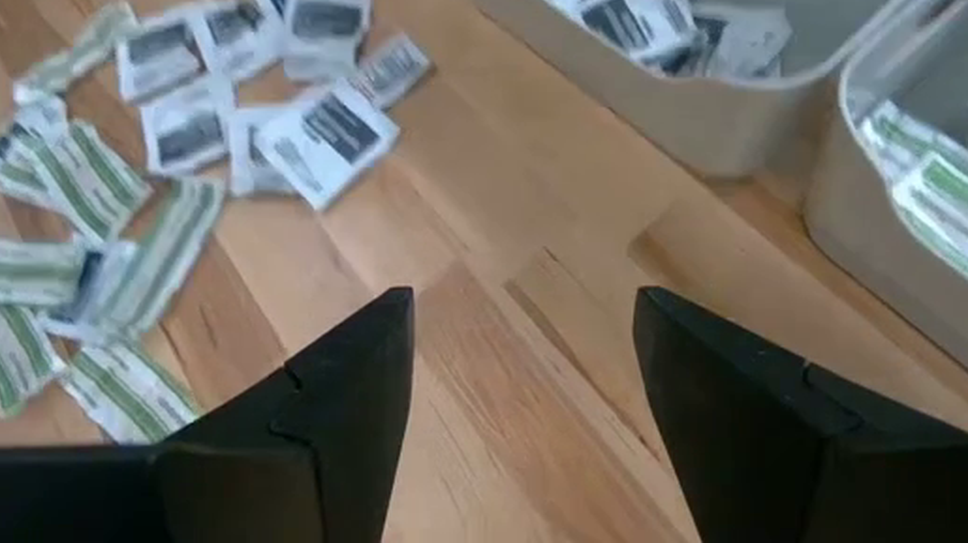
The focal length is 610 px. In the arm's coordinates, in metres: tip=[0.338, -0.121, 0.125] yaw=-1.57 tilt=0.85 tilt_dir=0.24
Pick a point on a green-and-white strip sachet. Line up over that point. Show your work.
Green-and-white strip sachet: pixel (10, 346)
Going straight down, the gripper lands at: (599, 412)
Offset right in the picture ~ -0.278 m
Offset up in the picture ~ 0.036 m
Picture right, in the arm's axes = (cos(yaw), sin(yaw)) = (cos(-1.57), sin(-1.57)) = (0.001, -1.000)
Picture up, in the arm's axes = (-sin(yaw), cos(yaw)) = (1.000, 0.001)
Move = offset right * picture right + offset up * picture up = -0.278 * (0.001, -1.000) + 0.036 * (1.000, 0.001) = (0.036, 0.278) m
Target = tip + move = (0.338, -0.121) + (0.036, 0.278) = (0.374, 0.157) m
Length of the move = sqrt(0.036**2 + 0.278**2) = 0.280 m
Lined up to begin with (within 0.02 m)? 0.280 >= 0.02, so no
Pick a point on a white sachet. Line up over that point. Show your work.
White sachet: pixel (333, 136)
Going straight down, the gripper lands at: (599, 412)
Offset right in the picture ~ -0.115 m
Offset up in the picture ~ 0.130 m
Picture right, in the arm's axes = (cos(yaw), sin(yaw)) = (cos(-1.57), sin(-1.57)) = (0.001, -1.000)
Picture up, in the arm's axes = (-sin(yaw), cos(yaw)) = (1.000, 0.001)
Move = offset right * picture right + offset up * picture up = -0.115 * (0.001, -1.000) + 0.130 * (1.000, 0.001) = (0.130, 0.115) m
Target = tip + move = (0.338, -0.121) + (0.130, 0.115) = (0.468, -0.006) m
Length of the move = sqrt(0.130**2 + 0.115**2) = 0.174 m
Lined up to begin with (within 0.02 m)? 0.174 >= 0.02, so no
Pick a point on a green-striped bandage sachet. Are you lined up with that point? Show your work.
Green-striped bandage sachet: pixel (23, 273)
Going straight down, the gripper lands at: (599, 412)
Offset right in the picture ~ -0.283 m
Offset up in the picture ~ 0.074 m
Picture right, in the arm's axes = (cos(yaw), sin(yaw)) = (cos(-1.57), sin(-1.57)) = (0.001, -1.000)
Picture up, in the arm's axes = (-sin(yaw), cos(yaw)) = (1.000, 0.001)
Move = offset right * picture right + offset up * picture up = -0.283 * (0.001, -1.000) + 0.074 * (1.000, 0.001) = (0.074, 0.283) m
Target = tip + move = (0.338, -0.121) + (0.074, 0.283) = (0.412, 0.162) m
Length of the move = sqrt(0.074**2 + 0.283**2) = 0.293 m
Lined up (within 0.02 m)? 0.293 >= 0.02, so no
